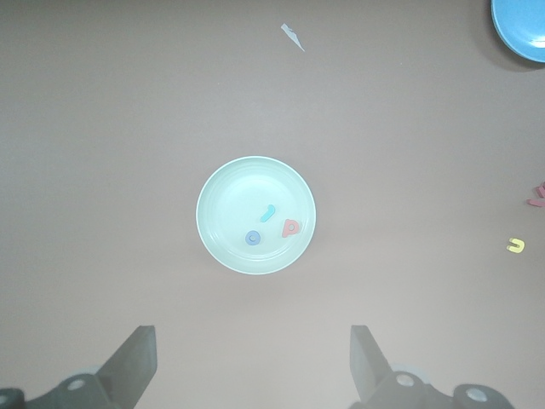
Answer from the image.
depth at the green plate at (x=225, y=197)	56.2 centimeters
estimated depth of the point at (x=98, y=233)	57.1 centimeters
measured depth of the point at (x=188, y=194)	56.4 centimeters
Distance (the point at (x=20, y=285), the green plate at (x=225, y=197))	40.2 centimeters
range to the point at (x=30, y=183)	56.1 centimeters
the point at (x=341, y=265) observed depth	58.0 centimeters
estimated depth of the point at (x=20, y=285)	58.1 centimeters
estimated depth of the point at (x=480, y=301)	58.9 centimeters
